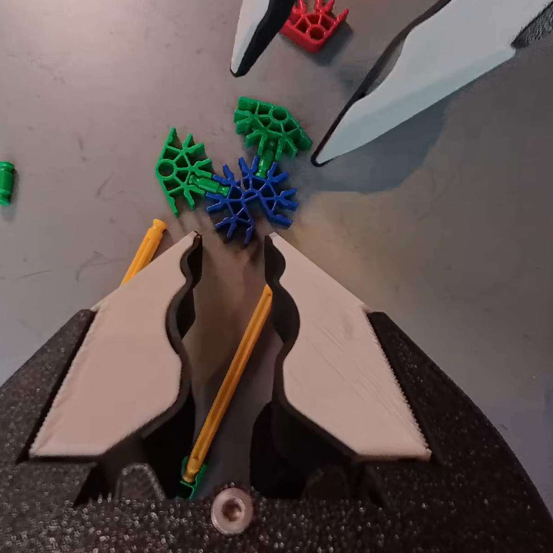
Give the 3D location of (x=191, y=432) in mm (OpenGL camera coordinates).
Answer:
(-19, -34, -78)

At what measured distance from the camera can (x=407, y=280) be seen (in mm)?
163

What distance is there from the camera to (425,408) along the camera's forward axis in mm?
74

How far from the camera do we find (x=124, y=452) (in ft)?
0.200

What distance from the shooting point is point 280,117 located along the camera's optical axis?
163mm

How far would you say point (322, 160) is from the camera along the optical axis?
0.145 metres

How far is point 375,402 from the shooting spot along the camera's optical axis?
7.5 centimetres

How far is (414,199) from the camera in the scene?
16.9 centimetres

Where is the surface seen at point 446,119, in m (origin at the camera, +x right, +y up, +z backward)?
(0.075, 0.070, -0.175)

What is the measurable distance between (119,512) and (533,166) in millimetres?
203

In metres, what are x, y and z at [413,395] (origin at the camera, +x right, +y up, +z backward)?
(0.027, -0.024, -0.077)

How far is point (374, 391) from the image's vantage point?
7.7 cm

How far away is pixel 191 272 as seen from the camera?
116 millimetres

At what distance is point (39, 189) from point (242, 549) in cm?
15.7
